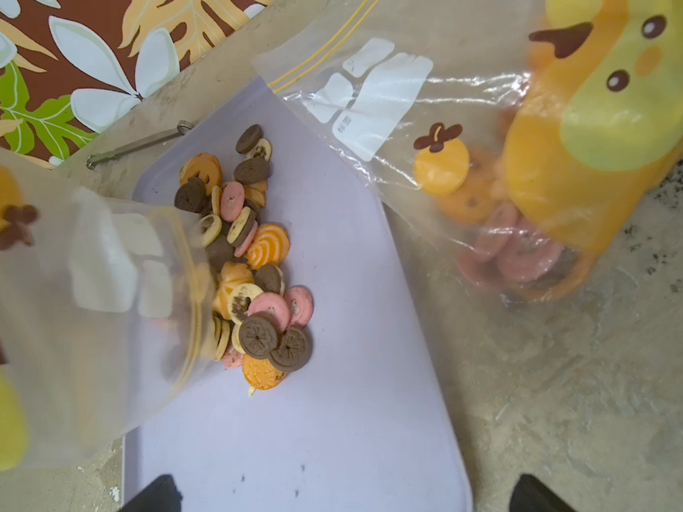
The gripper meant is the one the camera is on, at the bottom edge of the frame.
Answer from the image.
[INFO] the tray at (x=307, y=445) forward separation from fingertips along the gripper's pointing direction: 95 millimetres
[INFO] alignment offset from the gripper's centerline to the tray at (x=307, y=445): left: 25 millimetres and down: 88 millimetres
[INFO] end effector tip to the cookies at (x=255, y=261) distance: 201 millimetres
